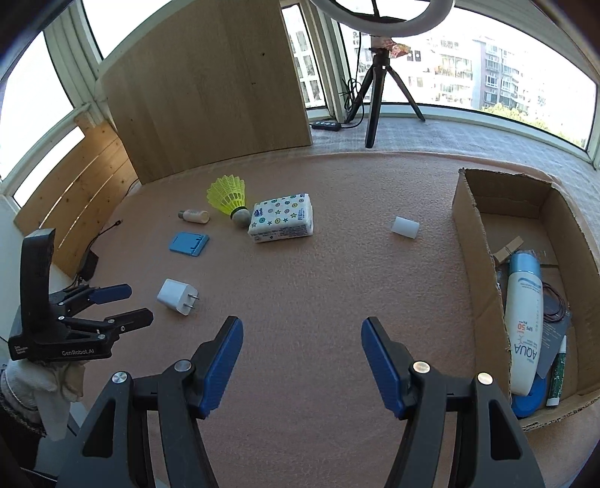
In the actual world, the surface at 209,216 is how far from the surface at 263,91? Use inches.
10.2 inches or so.
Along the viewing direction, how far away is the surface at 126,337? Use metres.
The depth is 0.260 metres.
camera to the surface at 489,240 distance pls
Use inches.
Somewhere near 8.0 inches.
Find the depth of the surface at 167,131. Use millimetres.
438 millimetres or so.
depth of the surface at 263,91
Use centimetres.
That's 34.7 centimetres.
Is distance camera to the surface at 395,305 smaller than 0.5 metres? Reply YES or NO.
YES
